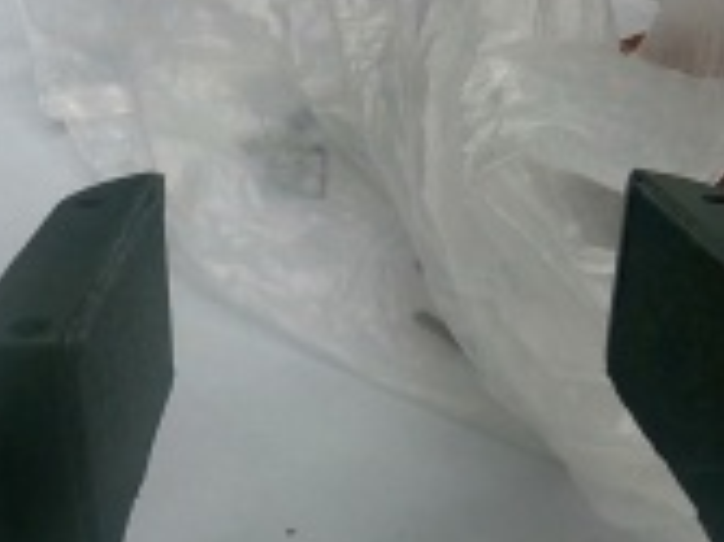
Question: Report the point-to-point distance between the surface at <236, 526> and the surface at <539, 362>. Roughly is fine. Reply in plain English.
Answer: About 6 cm.

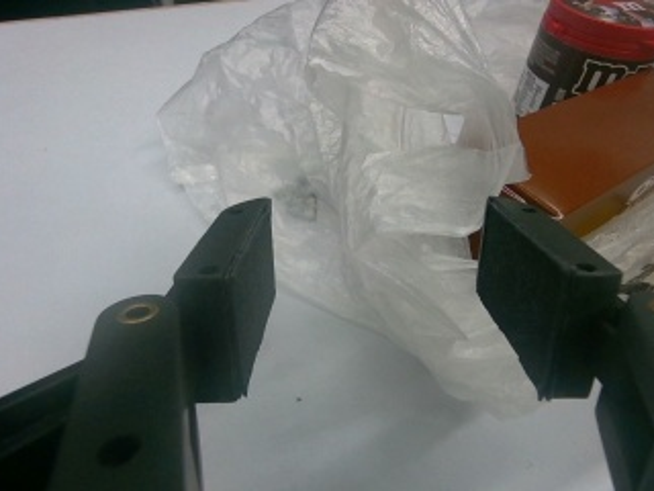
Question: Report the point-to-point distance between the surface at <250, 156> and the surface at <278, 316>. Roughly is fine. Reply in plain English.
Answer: About 8 cm.

